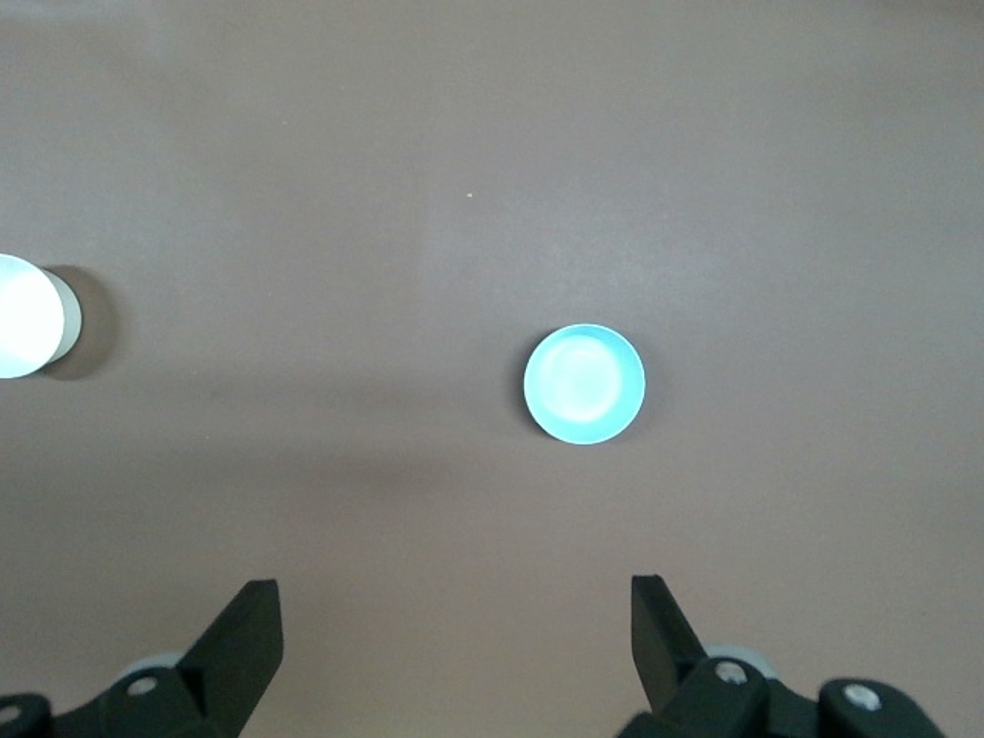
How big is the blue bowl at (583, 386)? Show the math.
Real size ≈ 12.2 cm
Opposite edges: (523, 384), (644, 384)
Size in pixels = 644 − 523 = 121 px
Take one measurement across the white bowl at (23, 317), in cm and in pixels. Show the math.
Real size ≈ 9.7 cm
Opposite edges: (41, 269), (41, 368)
Size in pixels = 368 − 269 = 99 px
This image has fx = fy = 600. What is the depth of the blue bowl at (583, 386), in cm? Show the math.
Distance from the camera = focal length × real size ÷ size in pixels = 600 × 12.2 ÷ 121 = 60.5 cm
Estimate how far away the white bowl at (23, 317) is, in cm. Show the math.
Distance from the camera = focal length × real size ÷ size in pixels = 600 × 9.7 ÷ 99 = 58.8 cm
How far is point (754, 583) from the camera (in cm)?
64.5
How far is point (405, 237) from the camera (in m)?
0.608
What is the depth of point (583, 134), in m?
0.597
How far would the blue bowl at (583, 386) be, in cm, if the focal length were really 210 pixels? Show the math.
Distance from the camera = focal length × real size ÷ size in pixels = 210 × 12.2 ÷ 121 = 21.2 cm
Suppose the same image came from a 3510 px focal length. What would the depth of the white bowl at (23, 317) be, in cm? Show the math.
Distance from the camera = focal length × real size ÷ size in pixels = 3510 × 9.7 ÷ 99 = 343.9 cm
